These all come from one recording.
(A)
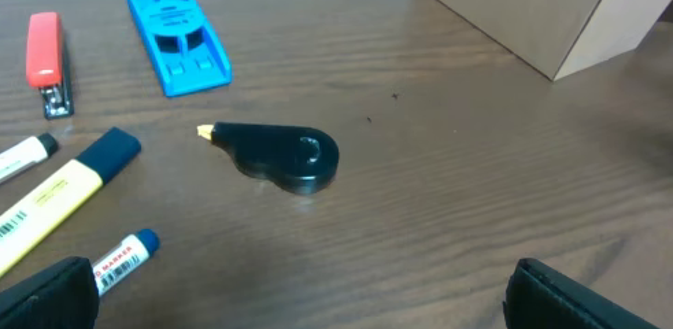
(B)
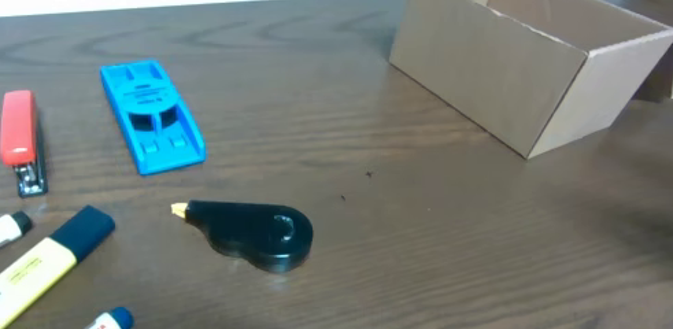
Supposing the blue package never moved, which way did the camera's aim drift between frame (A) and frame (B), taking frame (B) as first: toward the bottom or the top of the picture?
the bottom

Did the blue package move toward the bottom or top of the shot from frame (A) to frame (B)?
bottom

